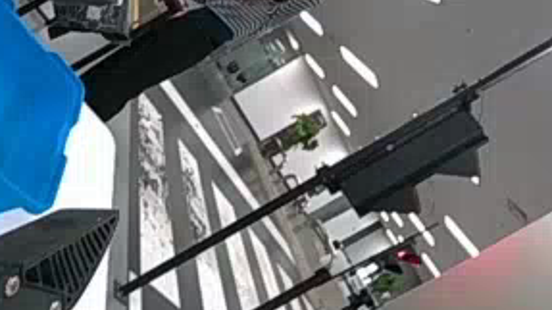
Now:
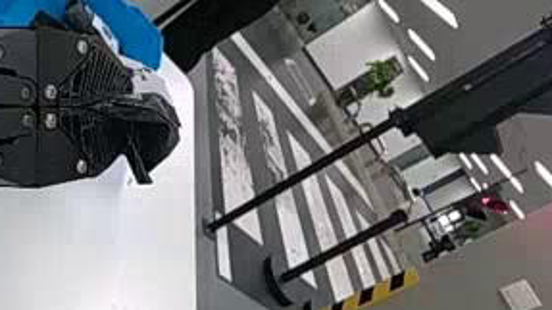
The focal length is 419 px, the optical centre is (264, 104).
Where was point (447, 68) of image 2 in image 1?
[367, 124]
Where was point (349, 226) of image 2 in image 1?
[270, 282]
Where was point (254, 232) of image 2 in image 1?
[171, 292]
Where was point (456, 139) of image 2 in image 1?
[379, 198]
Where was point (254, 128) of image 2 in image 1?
[178, 178]
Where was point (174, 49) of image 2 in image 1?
[94, 95]
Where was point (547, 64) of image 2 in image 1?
[459, 129]
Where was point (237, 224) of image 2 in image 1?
[153, 285]
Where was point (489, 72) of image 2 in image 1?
[409, 133]
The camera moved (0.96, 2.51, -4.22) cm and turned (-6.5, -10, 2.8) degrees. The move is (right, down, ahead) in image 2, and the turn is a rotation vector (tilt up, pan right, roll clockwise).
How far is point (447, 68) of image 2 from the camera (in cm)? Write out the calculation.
Match in image 1: (367, 124)
Lens distortion: small
Without the rotation = (367, 124) rotated by (6.5, 10, -2.8) degrees = (449, 69)
Disparity in x = 449 - 447 = 2 px, too small to triangulate
Depth by eye ~ 580.2 cm
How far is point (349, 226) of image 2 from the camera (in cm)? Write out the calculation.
Match in image 1: (270, 282)
Lens distortion: small
Without the rotation = (270, 282) rotated by (6.5, 10, -2.8) degrees = (350, 229)
Disparity in y = 229 - 226 = 3 px, too small to triangulate
Depth by eye ~ 500.9 cm
